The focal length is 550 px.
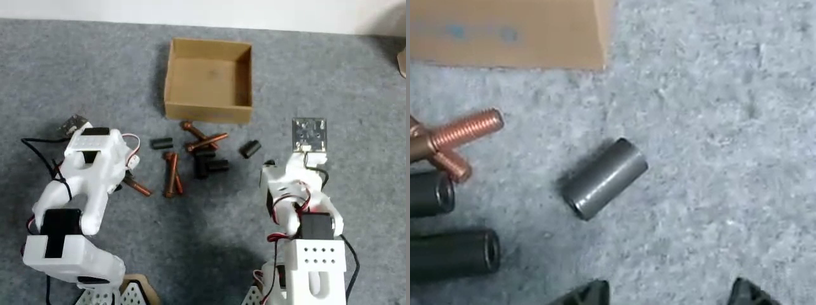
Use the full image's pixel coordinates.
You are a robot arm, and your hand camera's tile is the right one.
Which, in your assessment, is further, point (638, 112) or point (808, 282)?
point (638, 112)

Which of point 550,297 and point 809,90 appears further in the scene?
point 809,90

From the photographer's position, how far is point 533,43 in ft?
0.784

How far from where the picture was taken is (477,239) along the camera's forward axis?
214 millimetres

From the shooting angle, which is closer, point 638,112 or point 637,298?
point 637,298

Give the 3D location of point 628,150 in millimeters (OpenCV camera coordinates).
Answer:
(6, -1, 223)

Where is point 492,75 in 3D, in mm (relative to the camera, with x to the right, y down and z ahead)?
(-55, -35, 260)

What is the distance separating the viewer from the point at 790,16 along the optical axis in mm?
261

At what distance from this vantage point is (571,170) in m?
0.237

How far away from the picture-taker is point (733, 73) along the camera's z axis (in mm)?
251

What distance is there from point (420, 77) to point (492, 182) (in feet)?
0.207

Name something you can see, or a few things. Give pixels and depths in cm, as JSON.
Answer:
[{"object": "box wall", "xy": [425, 20], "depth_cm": 23.2}, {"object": "lone black sleeve", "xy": [605, 178], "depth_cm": 22.0}]

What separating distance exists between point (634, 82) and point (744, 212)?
0.077m

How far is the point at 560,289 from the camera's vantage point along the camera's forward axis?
216mm

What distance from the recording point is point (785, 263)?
213mm

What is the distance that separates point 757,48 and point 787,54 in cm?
1.4

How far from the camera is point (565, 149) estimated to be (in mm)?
242

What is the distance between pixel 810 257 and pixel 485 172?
13.9cm
